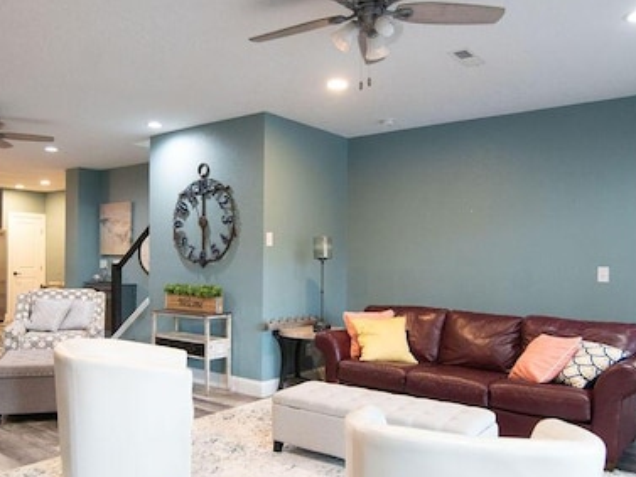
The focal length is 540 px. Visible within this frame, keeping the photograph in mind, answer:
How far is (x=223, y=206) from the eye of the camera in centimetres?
536

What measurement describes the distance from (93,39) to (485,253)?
12.9 feet

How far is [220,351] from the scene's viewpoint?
5073mm

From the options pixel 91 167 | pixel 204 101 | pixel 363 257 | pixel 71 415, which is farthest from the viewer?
pixel 91 167

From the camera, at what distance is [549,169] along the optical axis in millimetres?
5140

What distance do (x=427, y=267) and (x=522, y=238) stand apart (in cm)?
95

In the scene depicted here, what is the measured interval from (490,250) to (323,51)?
8.98 feet

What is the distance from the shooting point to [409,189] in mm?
5884

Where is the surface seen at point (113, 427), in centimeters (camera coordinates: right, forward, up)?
(-104, 263, -96)

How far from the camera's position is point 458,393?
3.88 meters

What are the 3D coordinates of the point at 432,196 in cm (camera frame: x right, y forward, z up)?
(116, 574, 43)

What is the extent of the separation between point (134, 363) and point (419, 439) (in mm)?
1770

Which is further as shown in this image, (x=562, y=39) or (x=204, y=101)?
(x=204, y=101)

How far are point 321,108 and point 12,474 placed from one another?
3781 mm

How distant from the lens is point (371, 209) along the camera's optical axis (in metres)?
6.12

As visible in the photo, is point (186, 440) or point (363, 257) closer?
point (186, 440)

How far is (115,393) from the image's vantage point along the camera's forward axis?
2.64 m

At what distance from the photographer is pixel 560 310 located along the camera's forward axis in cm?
504

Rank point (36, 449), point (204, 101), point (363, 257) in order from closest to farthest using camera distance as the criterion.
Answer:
point (36, 449) < point (204, 101) < point (363, 257)

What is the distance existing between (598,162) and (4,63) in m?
4.81

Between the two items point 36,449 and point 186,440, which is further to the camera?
point 36,449

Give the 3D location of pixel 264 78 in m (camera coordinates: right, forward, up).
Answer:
(-0.43, 4.17, 1.22)

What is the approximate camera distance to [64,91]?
14.5 ft
